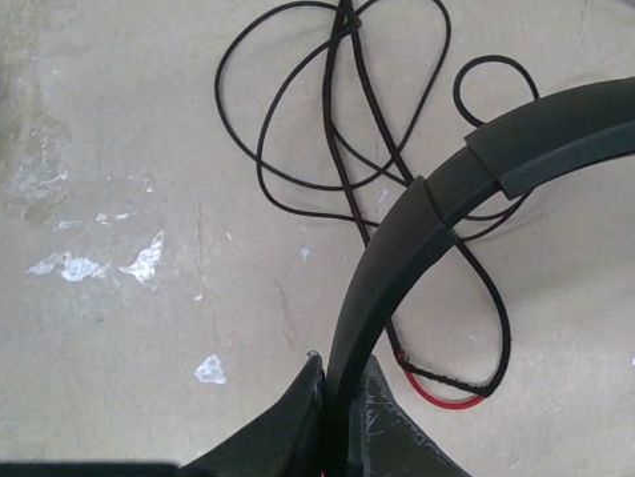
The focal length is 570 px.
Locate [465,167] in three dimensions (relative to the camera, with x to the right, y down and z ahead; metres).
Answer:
(0.026, -0.012, 0.098)

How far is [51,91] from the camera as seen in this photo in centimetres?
32.5

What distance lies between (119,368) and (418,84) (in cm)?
23.1

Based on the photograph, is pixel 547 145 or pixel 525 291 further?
pixel 525 291

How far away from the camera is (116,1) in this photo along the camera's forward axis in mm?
326

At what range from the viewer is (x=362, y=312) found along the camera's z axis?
0.102 metres

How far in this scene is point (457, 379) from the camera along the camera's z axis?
0.327 m

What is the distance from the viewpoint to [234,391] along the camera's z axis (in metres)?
0.326

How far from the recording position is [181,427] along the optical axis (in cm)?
32.6

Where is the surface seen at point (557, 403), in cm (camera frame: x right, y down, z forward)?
(14.5, 9.9, 32.7)

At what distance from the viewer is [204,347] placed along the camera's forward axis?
32.6 cm

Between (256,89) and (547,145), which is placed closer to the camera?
(547,145)

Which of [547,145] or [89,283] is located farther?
[89,283]

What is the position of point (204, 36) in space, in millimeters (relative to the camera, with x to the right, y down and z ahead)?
(-60, -109, 326)

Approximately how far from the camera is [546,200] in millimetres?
327

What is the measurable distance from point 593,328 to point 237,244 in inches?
8.50

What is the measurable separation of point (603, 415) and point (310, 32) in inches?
11.18

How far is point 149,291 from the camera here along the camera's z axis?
326mm

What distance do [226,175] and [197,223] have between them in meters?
0.031

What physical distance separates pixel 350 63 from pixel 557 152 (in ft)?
0.836

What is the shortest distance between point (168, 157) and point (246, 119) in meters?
0.048
